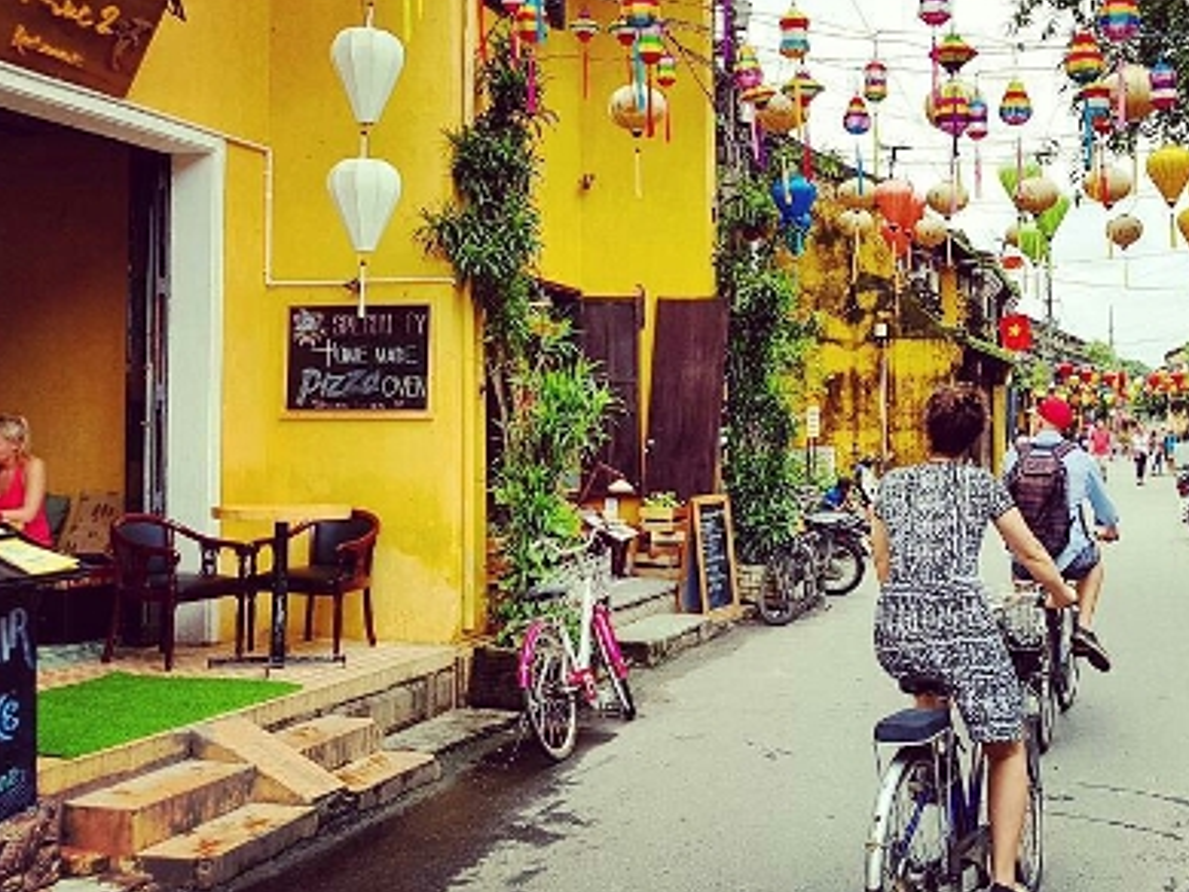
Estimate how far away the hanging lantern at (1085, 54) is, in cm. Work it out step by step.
Edge pixels: (1083, 29), (1083, 85)
Actual size ≈ 37.1 cm
Size in pixels = 85 - 29 = 56 px
Focal length ≈ 1450 px
Depth = focal length × actual size / size in pixels = 1450 × 37.1 / 56 = 960.6 cm
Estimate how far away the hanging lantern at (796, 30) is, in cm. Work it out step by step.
Edge pixels: (794, 6), (794, 59)
Actual size ≈ 36.9 cm
Size in pixels = 59 - 6 = 53 px
Depth = focal length × actual size / size in pixels = 1450 × 36.9 / 53 = 1009.5 cm
